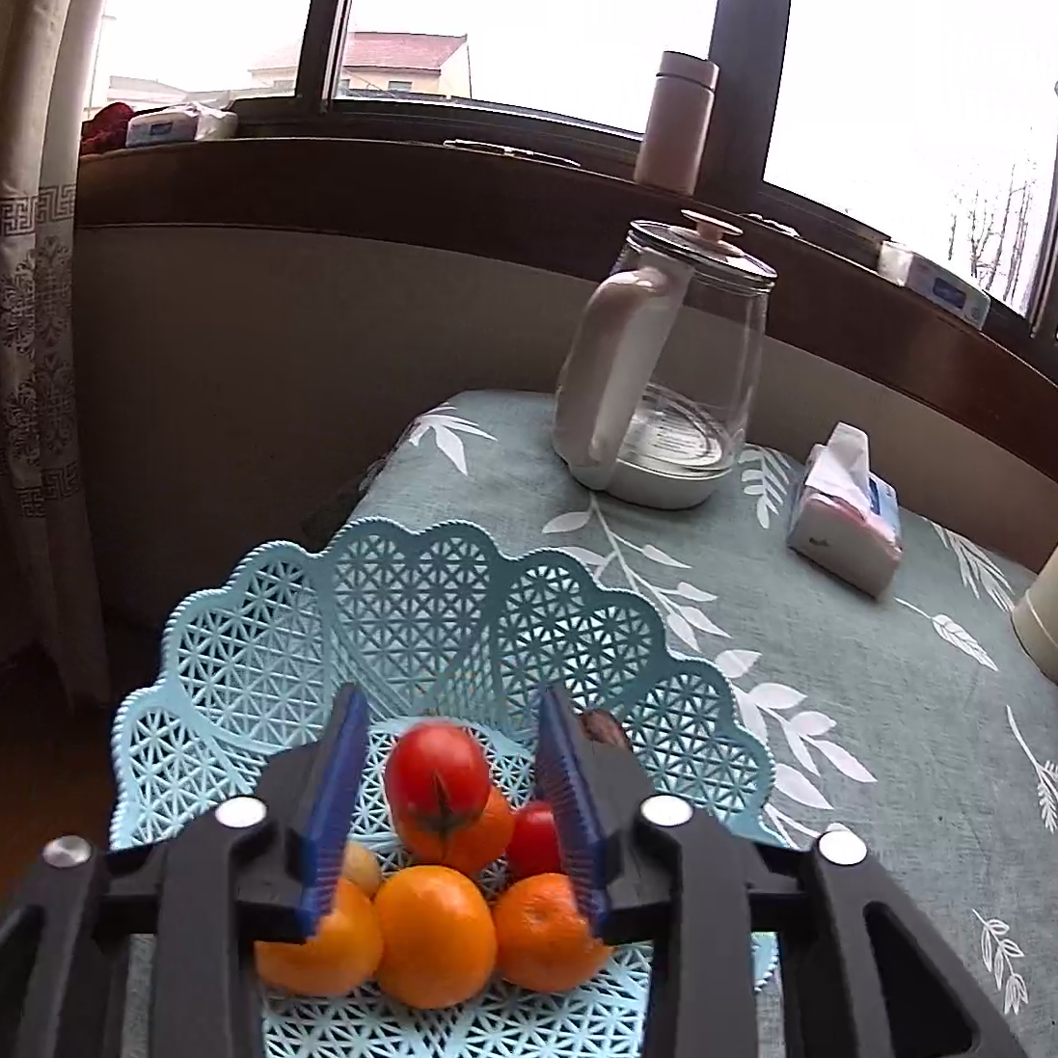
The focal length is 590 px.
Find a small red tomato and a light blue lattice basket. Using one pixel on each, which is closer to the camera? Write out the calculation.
Small red tomato: pixel (435, 772), depth ≈ 15.8 cm
Light blue lattice basket: pixel (435, 623), depth ≈ 24.0 cm
Compare the depths: 15.8 < 24.0
Closer: small red tomato
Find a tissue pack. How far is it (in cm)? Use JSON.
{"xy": [842, 524], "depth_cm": 36.6}
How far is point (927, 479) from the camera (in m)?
0.543
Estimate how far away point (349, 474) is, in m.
0.745
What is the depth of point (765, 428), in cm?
58.1
